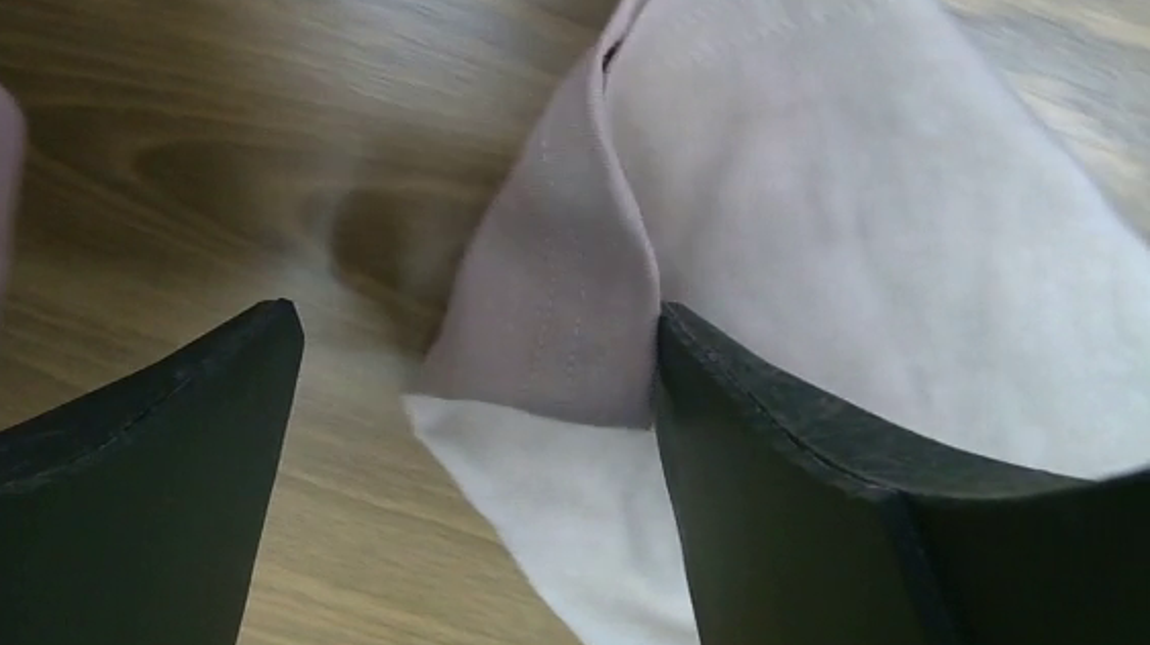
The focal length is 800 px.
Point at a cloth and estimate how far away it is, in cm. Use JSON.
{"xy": [785, 152], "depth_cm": 15.3}
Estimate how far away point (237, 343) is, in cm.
12.0
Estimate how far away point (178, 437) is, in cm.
9.8
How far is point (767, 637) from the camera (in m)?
0.088
